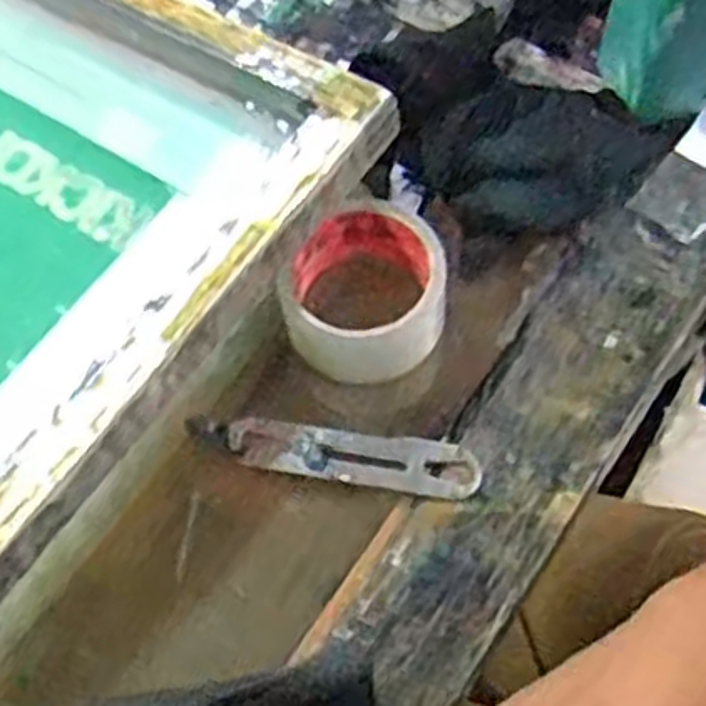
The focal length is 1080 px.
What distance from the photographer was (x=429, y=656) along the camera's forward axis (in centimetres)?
54.6

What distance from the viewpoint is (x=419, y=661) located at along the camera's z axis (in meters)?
0.544

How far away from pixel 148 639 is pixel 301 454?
12.1 cm

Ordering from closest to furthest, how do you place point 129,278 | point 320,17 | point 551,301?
point 129,278, point 551,301, point 320,17

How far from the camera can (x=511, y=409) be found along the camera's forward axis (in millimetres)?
603

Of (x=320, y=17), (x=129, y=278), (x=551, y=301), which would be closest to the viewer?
(x=129, y=278)

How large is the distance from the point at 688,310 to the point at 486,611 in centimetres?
20.9

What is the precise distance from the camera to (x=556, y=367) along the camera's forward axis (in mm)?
601

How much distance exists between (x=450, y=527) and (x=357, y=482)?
0.054 m

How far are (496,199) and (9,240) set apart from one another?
29.2 centimetres

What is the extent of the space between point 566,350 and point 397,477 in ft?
0.397

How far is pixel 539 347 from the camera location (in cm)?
61.2

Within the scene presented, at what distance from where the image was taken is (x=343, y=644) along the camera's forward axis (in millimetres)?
543

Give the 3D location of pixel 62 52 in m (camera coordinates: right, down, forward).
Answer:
(-0.190, -0.196, 0.690)

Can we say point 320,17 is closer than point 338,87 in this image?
No

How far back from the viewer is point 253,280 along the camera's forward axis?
595 millimetres

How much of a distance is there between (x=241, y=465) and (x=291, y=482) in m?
0.028

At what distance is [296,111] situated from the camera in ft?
2.026

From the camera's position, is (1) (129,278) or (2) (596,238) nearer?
(1) (129,278)

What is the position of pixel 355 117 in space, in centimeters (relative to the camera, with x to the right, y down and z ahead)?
(0.1, -12.9, 58.4)

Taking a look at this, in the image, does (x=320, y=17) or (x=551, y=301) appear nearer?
(x=551, y=301)

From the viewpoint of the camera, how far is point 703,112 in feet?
2.146

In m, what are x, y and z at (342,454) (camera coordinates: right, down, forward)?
(-0.006, 0.053, 0.580)
